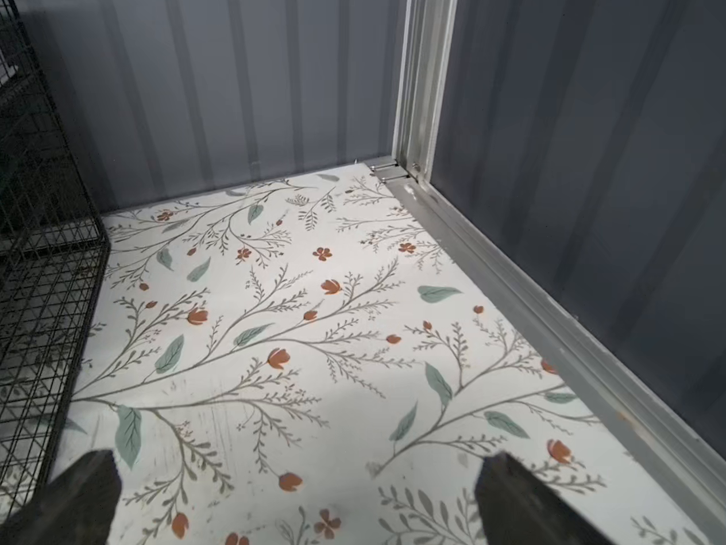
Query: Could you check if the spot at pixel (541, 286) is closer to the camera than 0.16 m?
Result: no
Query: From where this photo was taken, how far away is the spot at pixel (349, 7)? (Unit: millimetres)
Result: The spot at pixel (349, 7) appears at a camera distance of 378 mm.
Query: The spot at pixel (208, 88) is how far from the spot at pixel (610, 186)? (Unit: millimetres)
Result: The spot at pixel (208, 88) lies at a distance from the spot at pixel (610, 186) of about 354 mm.
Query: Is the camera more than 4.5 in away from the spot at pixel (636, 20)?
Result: yes
